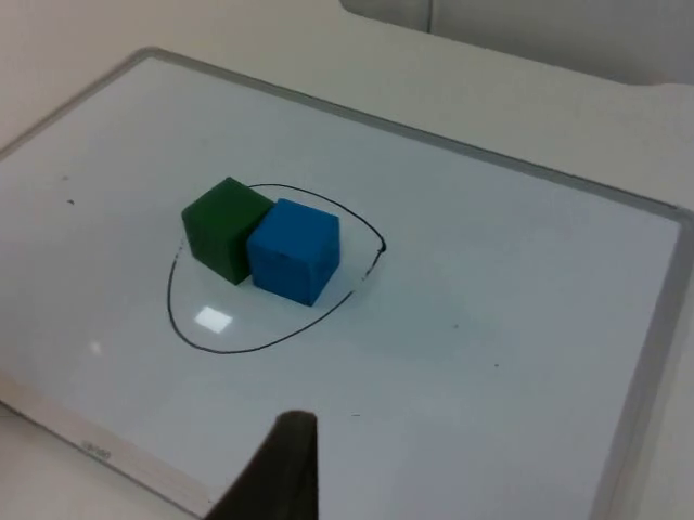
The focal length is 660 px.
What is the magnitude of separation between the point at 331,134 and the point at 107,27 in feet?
1.043

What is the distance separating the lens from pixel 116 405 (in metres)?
0.430

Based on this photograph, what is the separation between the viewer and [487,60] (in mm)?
726

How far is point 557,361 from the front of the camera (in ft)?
1.498

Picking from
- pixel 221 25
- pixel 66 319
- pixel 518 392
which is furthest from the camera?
pixel 221 25

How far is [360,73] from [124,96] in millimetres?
242

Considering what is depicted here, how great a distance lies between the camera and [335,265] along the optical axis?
0.502 m

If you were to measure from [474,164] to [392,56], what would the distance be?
0.199 metres

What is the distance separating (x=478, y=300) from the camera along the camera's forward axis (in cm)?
49.1

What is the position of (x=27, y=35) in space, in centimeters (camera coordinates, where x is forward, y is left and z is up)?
(73.6, 35.1, 27.0)

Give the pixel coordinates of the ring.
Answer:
(233,349)

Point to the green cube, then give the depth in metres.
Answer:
(225, 228), 0.469 metres

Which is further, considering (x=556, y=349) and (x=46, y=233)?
(x=46, y=233)

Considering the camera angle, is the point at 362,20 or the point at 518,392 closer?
the point at 518,392

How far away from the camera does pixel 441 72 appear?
27.81 inches

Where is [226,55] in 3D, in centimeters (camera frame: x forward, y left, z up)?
(71.8, 12.9, 24.1)

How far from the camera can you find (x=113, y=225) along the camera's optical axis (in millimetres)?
539

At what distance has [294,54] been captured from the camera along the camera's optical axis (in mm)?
723

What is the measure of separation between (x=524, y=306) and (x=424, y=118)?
24.5 centimetres
